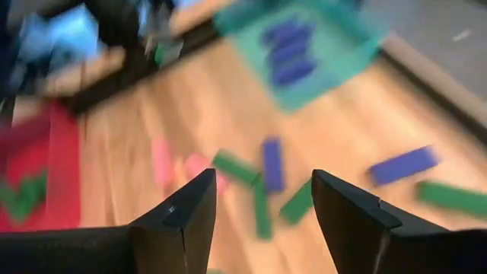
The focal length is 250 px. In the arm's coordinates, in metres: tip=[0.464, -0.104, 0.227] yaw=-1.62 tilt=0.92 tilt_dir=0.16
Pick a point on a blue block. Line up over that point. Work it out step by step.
Blue block: at (412, 163)
Going straight down, the gripper lands at: (308, 245)
Gap right in the picture ≈ 0.138 m
Gap up in the picture ≈ 0.087 m
Picture right, in the arm's axes = (cos(yaw), sin(yaw)) = (cos(-1.62), sin(-1.62)) = (-0.049, -0.999)
Picture up, in the arm's axes = (-sin(yaw), cos(yaw)) = (0.999, -0.049)
Move = gap right × picture right + gap up × picture up = 0.138 × (-0.049, -0.999) + 0.087 × (0.999, -0.049) = (0.080, -0.142) m
Target = tip + move = (0.464, -0.104) + (0.080, -0.142) = (0.544, -0.246) m
Distance to move = √(0.080² + (-0.142)²) = 0.163 m
Lined up before the move (within 0.02 m)? 0.163 ≥ 0.02, so no
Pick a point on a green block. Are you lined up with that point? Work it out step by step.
Green block: at (298, 205)
Going straight down, the gripper lands at: (308, 245)
Gap right in the picture ≈ -0.005 m
Gap up in the picture ≈ 0.046 m
Picture right, in the arm's axes = (cos(yaw), sin(yaw)) = (cos(-1.62), sin(-1.62)) = (-0.049, -0.999)
Picture up, in the arm's axes = (-sin(yaw), cos(yaw)) = (0.999, -0.049)
Move = gap right × picture right + gap up × picture up = -0.005 × (-0.049, -0.999) + 0.046 × (0.999, -0.049) = (0.046, 0.003) m
Target = tip + move = (0.464, -0.104) + (0.046, 0.003) = (0.510, -0.101) m
Distance to move = √(0.046² + 0.003²) = 0.046 m
Lined up (within 0.02 m)? 0.046 ≥ 0.02, so no
